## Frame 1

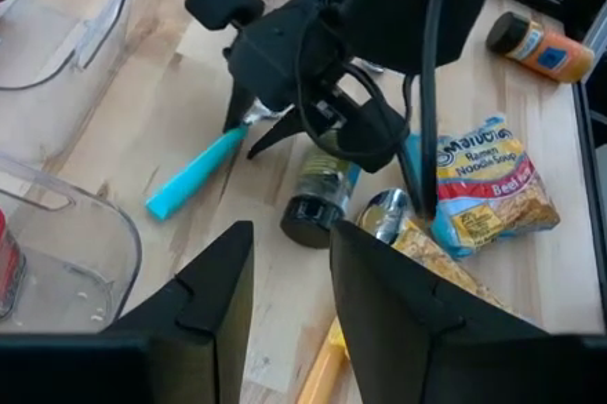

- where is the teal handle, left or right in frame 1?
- Left.
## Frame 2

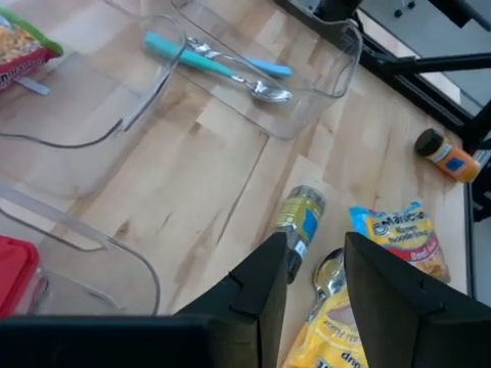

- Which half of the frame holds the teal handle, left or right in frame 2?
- Left.
